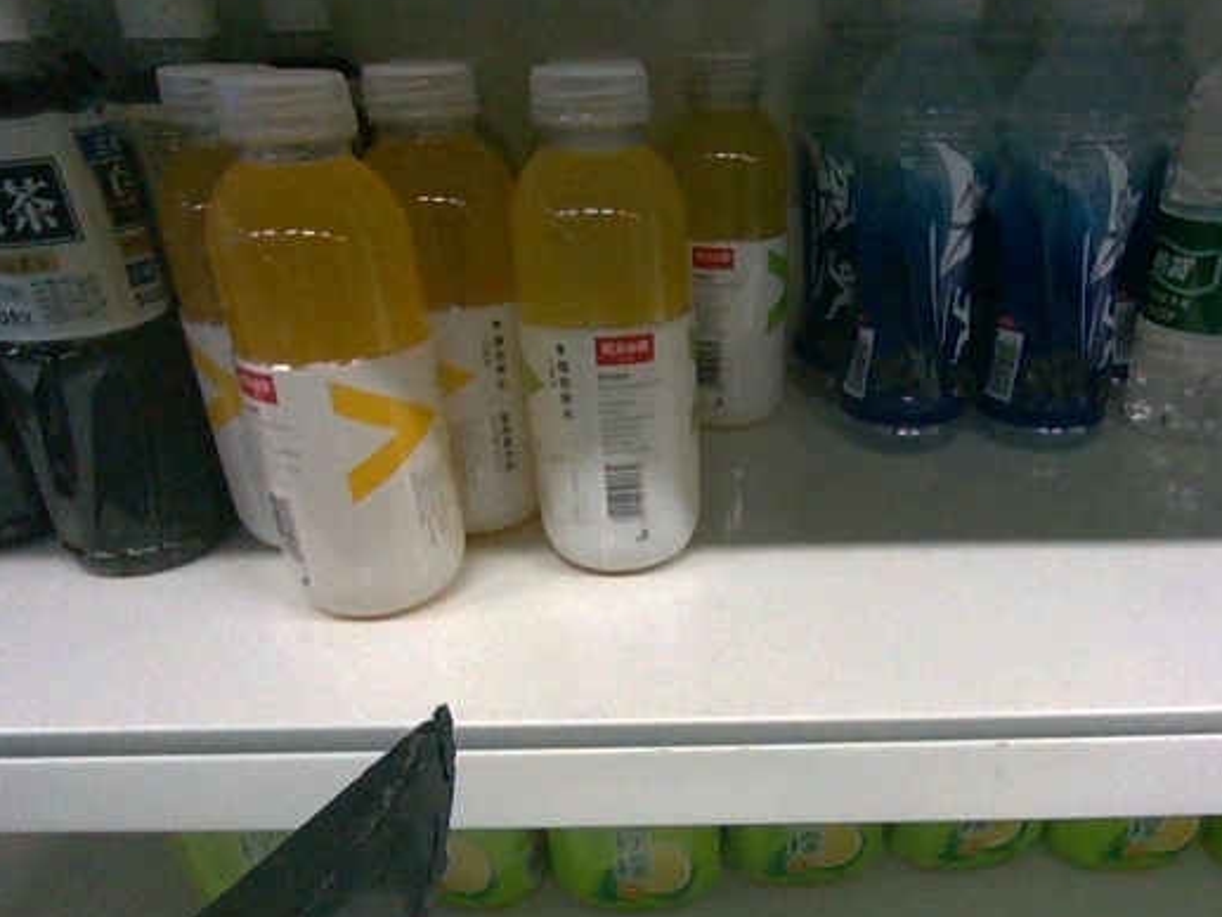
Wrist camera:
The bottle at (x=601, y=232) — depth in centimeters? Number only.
32.6

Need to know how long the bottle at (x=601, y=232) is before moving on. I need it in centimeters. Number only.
18.6

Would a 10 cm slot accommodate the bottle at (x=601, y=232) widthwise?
Yep.

